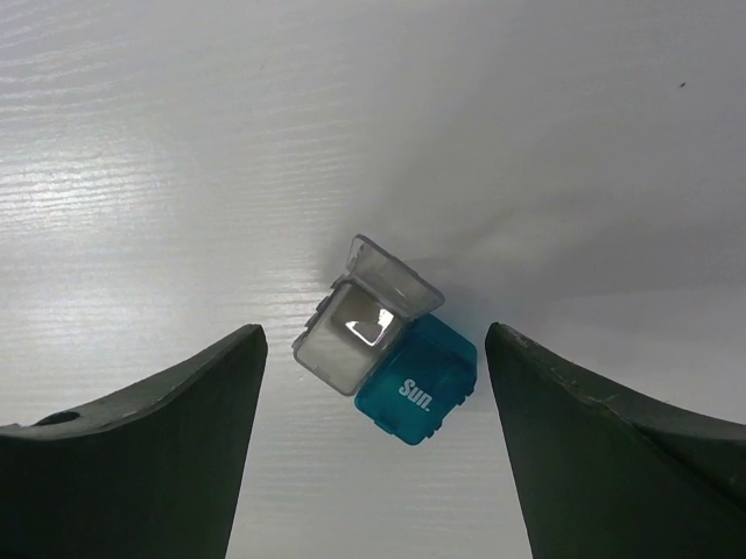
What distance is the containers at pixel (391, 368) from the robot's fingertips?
about 14 millimetres

